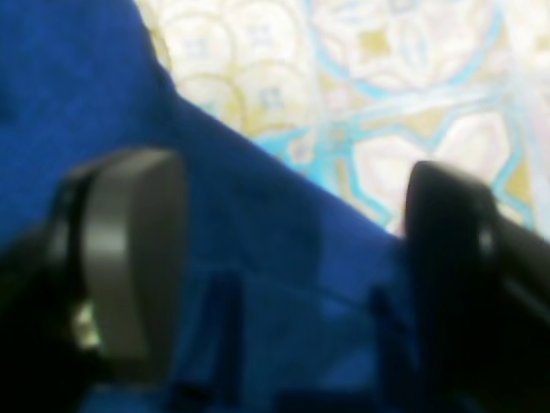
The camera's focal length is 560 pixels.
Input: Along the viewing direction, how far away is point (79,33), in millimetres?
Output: 235 mm.
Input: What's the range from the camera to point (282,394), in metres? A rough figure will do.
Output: 0.21 m.
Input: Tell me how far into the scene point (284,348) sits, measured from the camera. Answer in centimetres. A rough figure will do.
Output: 22 cm.
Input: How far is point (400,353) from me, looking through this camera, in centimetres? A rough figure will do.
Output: 22 cm.
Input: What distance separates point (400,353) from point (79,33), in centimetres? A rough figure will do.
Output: 19 cm.
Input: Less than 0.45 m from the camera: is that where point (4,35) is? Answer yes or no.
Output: Yes.
